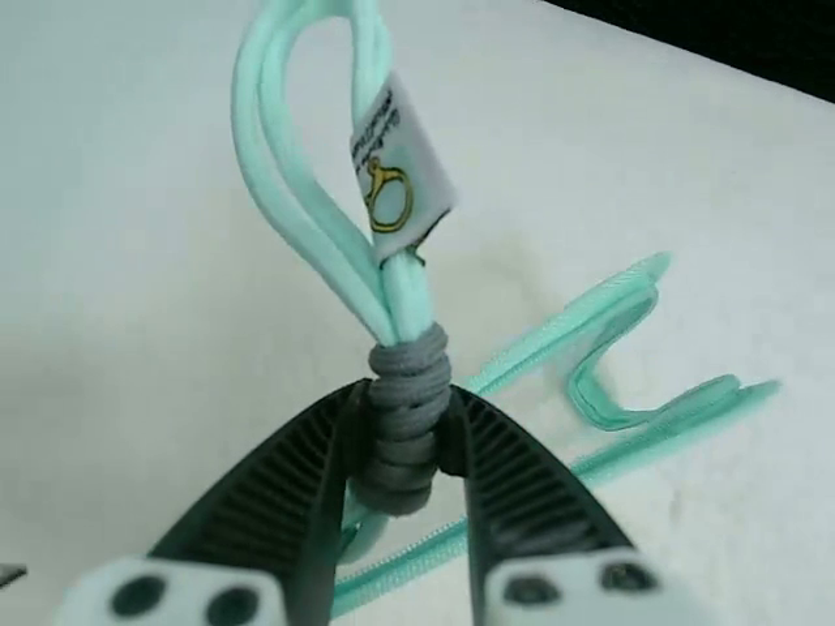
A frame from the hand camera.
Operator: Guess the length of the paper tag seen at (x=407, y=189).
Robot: Approximately 3 cm
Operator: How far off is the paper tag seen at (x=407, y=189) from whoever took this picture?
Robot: Approximately 11 cm
